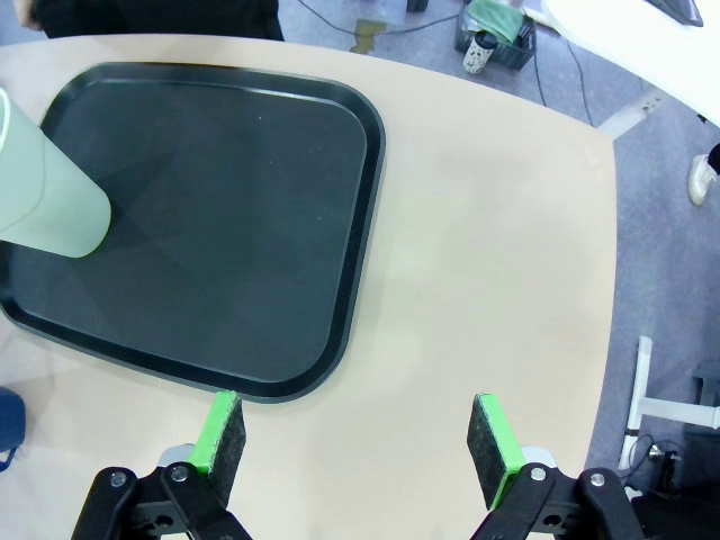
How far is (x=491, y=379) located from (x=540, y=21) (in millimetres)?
1685

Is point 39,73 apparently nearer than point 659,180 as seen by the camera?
Yes

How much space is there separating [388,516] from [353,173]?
0.927ft

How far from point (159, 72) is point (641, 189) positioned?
1.673 meters

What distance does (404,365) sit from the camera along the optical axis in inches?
12.22

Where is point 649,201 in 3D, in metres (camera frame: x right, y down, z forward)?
(1.164, -0.317, 1.328)

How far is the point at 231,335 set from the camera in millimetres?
297

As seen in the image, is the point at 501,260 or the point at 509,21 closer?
the point at 501,260

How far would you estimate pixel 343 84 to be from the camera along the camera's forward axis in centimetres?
32.2

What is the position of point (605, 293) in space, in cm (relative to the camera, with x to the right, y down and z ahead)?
(23.0, 1.2, 33.5)

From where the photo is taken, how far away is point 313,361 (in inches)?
11.82

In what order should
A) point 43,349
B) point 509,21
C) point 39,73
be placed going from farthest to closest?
point 509,21 → point 39,73 → point 43,349

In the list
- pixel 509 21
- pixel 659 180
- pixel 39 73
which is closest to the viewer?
pixel 39 73

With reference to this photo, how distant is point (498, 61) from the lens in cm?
133.9

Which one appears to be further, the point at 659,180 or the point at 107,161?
the point at 659,180

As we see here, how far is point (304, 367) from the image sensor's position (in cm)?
29.9

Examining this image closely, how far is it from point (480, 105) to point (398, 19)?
1335 millimetres

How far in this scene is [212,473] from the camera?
96mm

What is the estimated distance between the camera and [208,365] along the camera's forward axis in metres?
0.293

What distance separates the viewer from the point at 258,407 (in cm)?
29.6

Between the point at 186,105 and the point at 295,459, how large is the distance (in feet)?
1.042

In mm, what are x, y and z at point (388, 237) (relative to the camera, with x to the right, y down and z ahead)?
(22, -34, 323)

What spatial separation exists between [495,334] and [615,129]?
0.632 m
